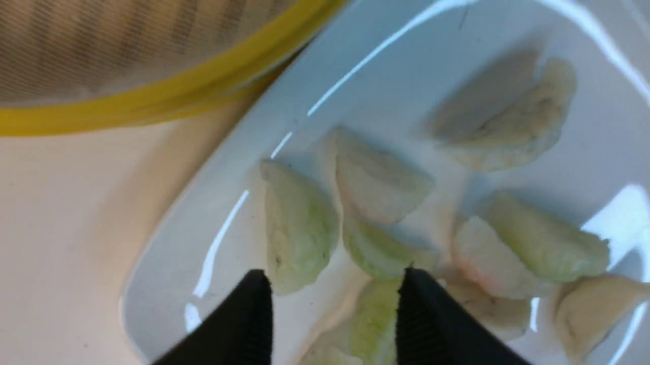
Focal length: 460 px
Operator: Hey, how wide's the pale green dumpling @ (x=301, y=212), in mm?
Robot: Looks like 30 mm.
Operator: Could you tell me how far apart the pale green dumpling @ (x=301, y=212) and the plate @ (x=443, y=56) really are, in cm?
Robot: Approximately 8.1 cm.
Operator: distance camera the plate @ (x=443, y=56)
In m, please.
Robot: 0.176 m, roughly.
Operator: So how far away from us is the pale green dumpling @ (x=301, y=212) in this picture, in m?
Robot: Looks like 0.180 m.
